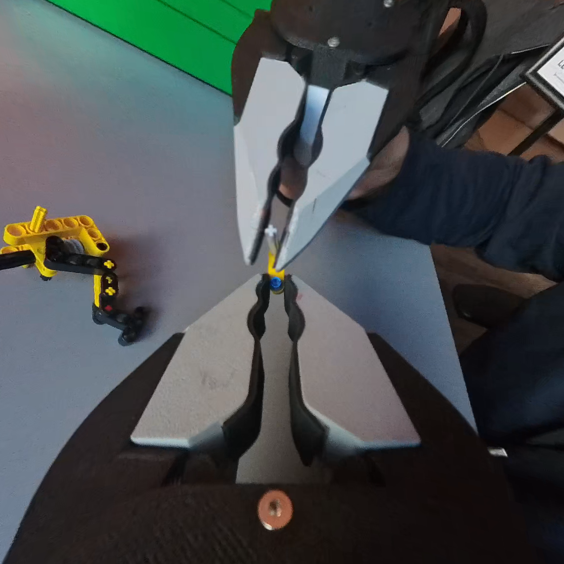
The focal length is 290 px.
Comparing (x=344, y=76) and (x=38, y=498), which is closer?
(x=38, y=498)

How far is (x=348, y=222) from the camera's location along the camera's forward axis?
0.319m

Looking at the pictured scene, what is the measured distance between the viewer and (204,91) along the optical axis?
0.357 m

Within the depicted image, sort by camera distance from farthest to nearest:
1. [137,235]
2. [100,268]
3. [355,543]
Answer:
[137,235] → [100,268] → [355,543]

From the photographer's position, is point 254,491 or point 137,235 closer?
point 254,491

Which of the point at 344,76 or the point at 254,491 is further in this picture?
the point at 344,76

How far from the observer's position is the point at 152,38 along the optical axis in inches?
13.39

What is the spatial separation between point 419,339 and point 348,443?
0.222 metres

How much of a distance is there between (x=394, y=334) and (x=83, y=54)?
0.401 metres

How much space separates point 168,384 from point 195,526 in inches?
1.45

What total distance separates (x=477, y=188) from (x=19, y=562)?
389 mm

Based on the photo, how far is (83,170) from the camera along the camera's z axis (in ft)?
0.734

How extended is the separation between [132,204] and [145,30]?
0.241m

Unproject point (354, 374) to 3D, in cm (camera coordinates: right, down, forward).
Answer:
(2.0, 2.6, 7.9)

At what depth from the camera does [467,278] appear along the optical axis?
1.879 meters

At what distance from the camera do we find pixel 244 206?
0.132m

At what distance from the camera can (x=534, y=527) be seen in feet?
0.688

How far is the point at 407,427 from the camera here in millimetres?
65

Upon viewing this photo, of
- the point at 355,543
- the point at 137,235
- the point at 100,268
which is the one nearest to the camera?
the point at 355,543

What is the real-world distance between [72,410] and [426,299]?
0.296m

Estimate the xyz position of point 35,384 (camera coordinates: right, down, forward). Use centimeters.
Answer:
(-12.0, 5.0, 13.7)

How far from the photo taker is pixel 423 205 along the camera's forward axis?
0.309 metres

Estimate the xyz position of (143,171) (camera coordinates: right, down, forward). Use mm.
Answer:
(-113, -89, 247)
